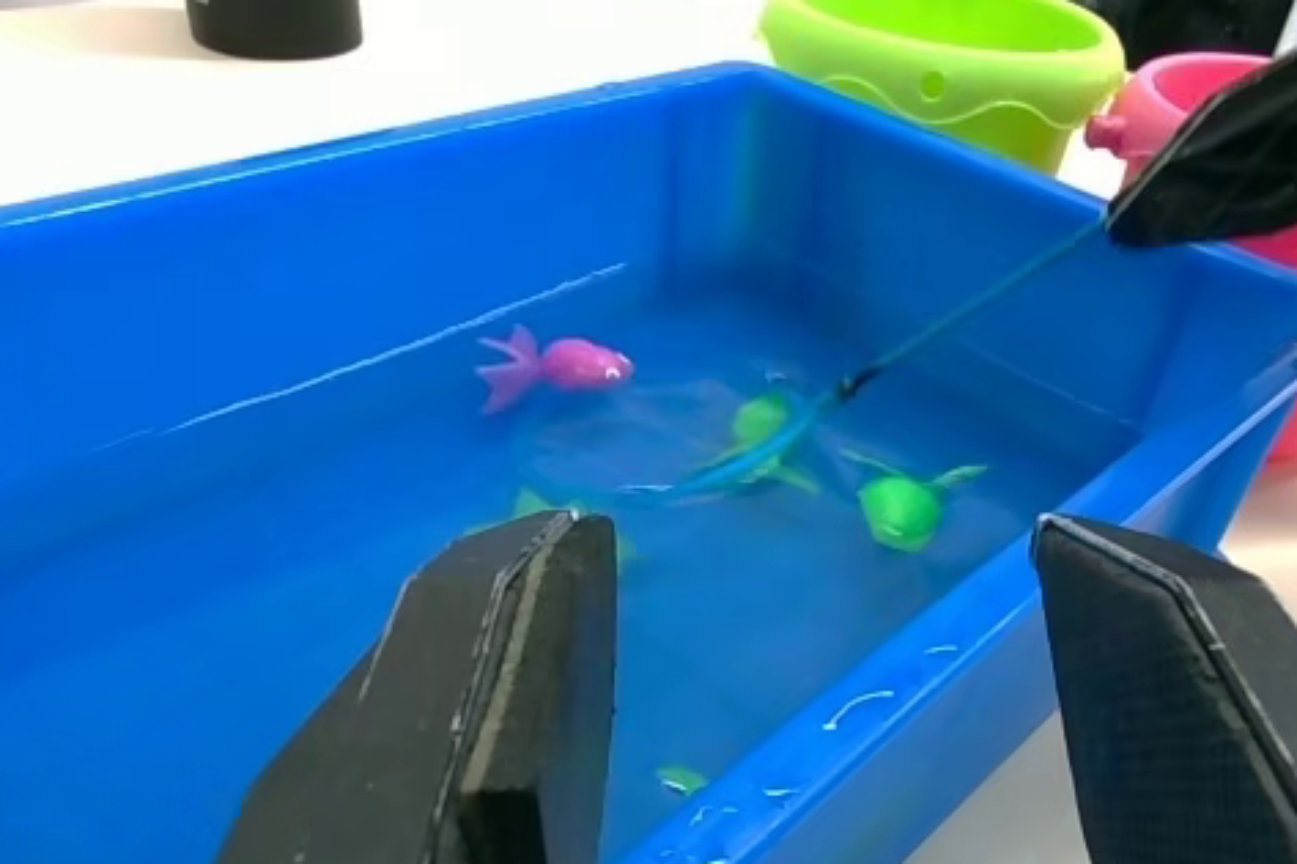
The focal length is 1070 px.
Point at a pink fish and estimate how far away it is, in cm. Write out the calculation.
Pixel: (577, 366)
Edge pixels: (481, 375), (607, 348)
Apparent size = sqrt((607 - 481)**2 + (375 - 348)**2) = 129 px
True size ~ 3.6 cm
Depth = focal length * true size / apparent size = 1070 * 3.6 / 129 = 29.9 cm
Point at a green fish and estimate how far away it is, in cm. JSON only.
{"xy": [906, 508], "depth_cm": 26.0}
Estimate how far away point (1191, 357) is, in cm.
27.3
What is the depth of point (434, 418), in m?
0.270
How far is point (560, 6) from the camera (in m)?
0.645
